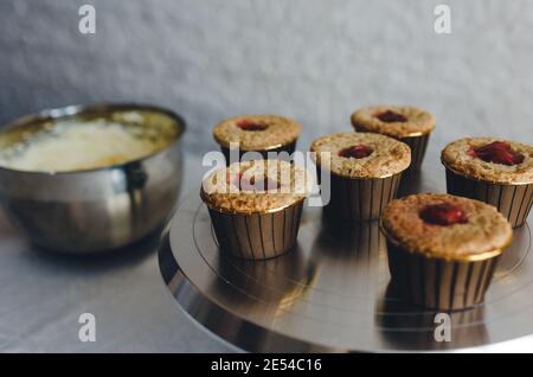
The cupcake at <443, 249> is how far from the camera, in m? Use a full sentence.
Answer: Relative to the camera, the cupcake at <443, 249> sits at a depth of 0.471 metres.
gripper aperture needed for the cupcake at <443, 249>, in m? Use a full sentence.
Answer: The physical width of the cupcake at <443, 249> comes out to 0.062 metres.
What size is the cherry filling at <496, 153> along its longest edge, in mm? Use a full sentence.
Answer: Lengthwise, the cherry filling at <496, 153> comes in at around 34 millimetres.
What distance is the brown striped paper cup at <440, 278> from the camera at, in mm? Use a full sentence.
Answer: The brown striped paper cup at <440, 278> has a depth from the camera of 476 millimetres.
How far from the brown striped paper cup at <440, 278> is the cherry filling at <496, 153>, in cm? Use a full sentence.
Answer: A straight line from the cherry filling at <496, 153> to the brown striped paper cup at <440, 278> would be 11.9 centimetres long.
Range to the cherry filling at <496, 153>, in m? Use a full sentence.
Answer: In this image, the depth of the cherry filling at <496, 153> is roughly 0.557 metres.
